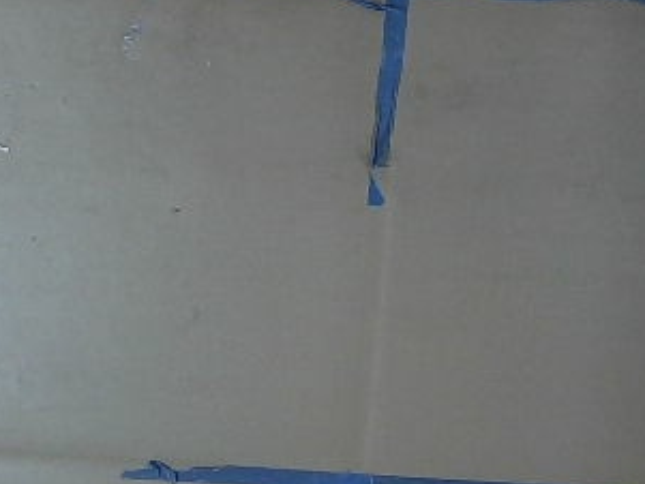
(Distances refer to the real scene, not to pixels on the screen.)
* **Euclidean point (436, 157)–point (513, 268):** 6.5 centimetres
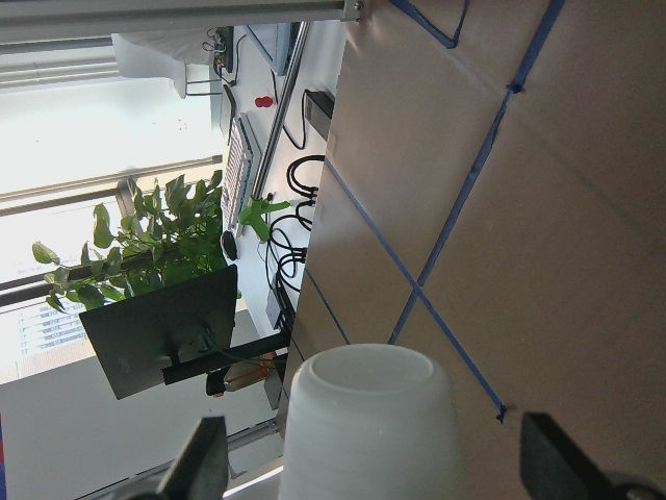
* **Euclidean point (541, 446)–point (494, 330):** 33.5 centimetres
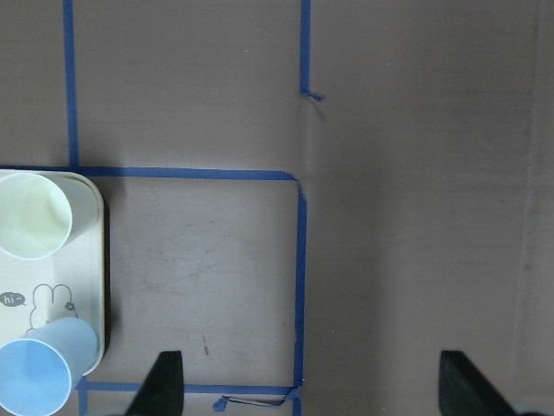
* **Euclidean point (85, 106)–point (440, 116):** 37.0 centimetres
